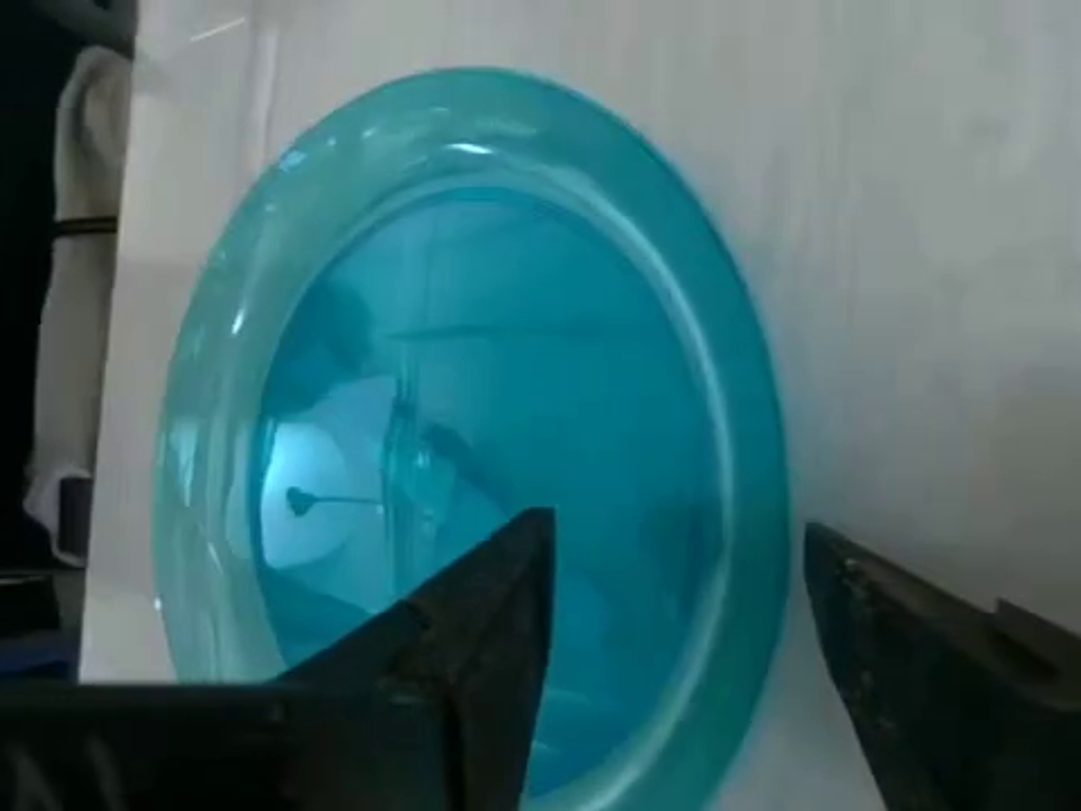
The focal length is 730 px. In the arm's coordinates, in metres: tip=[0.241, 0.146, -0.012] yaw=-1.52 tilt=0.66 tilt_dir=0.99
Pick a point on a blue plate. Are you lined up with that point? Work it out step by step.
Blue plate: at (471, 350)
Spot straight below the gripper: (675, 532)
Gap right in the picture ≈ -0.043 m
Gap up in the picture ≈ 0.029 m
Picture right, in the arm's axes = (cos(yaw), sin(yaw)) = (cos(-1.52), sin(-1.52)) = (0.051, -0.999)
Picture up, in the arm's axes = (-sin(yaw), cos(yaw)) = (0.999, 0.051)
Move = gap right × picture right + gap up × picture up = -0.043 × (0.051, -0.999) + 0.029 × (0.999, 0.051) = (0.027, 0.044) m
Goal = tip + move = (0.241, 0.146) + (0.027, 0.044) = (0.268, 0.190) m
Length of the move = √(0.027² + 0.044²) = 0.052 m
Lined up (within 0.02 m)? 0.052 ≥ 0.02, so no
